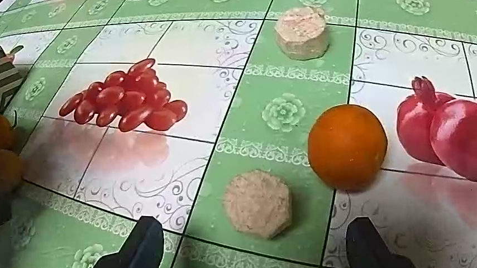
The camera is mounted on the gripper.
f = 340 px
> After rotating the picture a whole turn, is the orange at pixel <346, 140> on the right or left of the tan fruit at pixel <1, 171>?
right
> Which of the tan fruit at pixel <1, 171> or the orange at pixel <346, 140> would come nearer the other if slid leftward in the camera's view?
the orange
